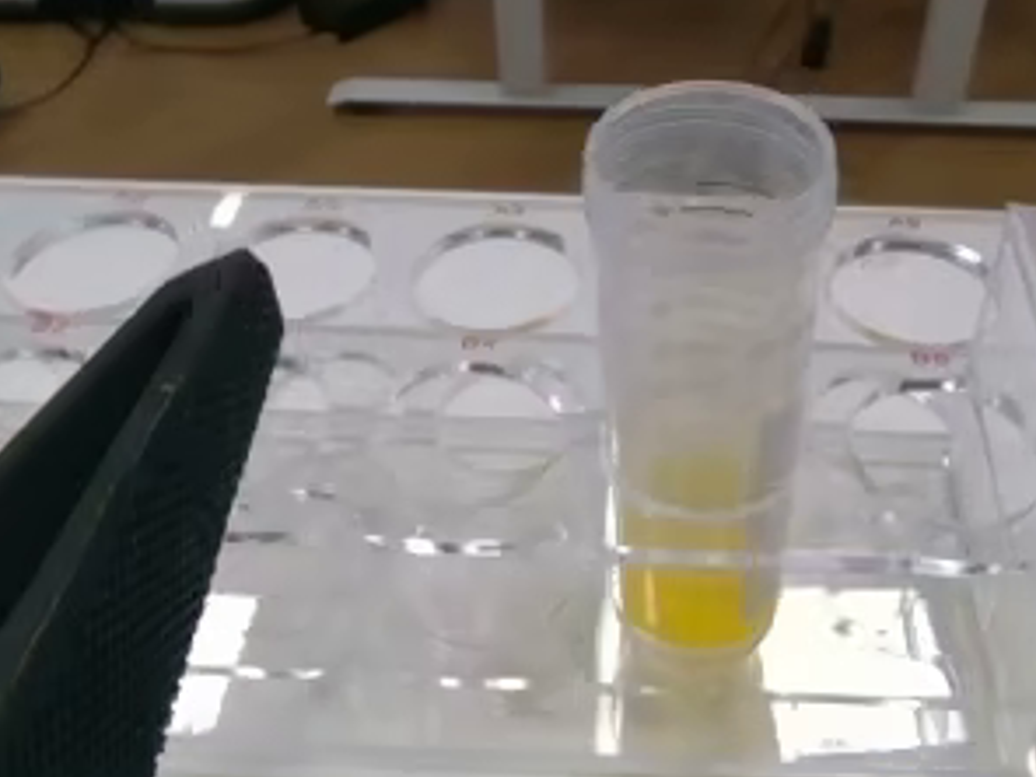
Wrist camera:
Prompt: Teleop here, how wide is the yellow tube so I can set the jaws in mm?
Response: 27mm.

